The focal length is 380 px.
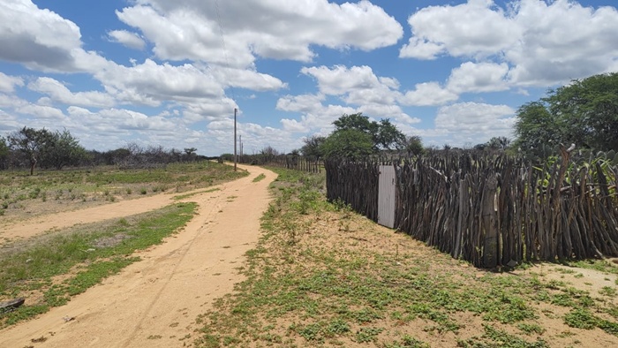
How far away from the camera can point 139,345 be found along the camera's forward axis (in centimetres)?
388

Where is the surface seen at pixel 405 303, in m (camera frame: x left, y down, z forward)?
(-1.12, 1.50, 4.42)

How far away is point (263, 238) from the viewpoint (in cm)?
878

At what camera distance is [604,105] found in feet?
69.9

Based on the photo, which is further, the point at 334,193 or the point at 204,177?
the point at 204,177

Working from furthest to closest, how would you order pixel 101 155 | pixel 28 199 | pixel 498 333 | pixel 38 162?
pixel 101 155 → pixel 38 162 → pixel 28 199 → pixel 498 333

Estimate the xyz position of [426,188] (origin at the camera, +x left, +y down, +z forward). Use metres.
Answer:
(-2.33, 0.29, 7.55)

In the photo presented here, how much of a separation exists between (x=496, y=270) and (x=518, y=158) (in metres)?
3.17

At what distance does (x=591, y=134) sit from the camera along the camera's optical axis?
22344mm

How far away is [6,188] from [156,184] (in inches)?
328

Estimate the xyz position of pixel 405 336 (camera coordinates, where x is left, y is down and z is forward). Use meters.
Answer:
(-0.93, 1.56, 3.68)

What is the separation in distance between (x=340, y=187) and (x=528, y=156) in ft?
23.3

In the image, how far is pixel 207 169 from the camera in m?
47.2

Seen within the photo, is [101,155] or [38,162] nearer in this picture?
[38,162]

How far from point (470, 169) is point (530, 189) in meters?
1.61

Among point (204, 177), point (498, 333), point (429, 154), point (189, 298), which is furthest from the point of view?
point (204, 177)

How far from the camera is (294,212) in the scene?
1216 cm

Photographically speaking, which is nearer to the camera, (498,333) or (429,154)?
(498,333)

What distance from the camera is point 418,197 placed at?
7965mm

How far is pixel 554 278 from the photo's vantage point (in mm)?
5051

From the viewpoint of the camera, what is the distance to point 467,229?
19.7ft

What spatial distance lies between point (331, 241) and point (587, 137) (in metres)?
21.8

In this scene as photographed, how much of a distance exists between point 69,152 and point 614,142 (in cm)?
5482
